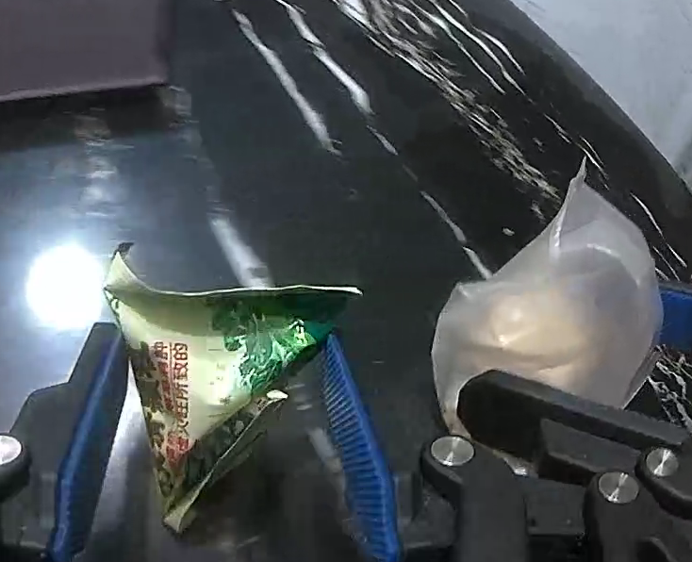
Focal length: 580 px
point 143,310 range from camera:
11.3cm
point 473,306 range from camera:
13.9cm
point 277,481 range from camera:
15.6cm
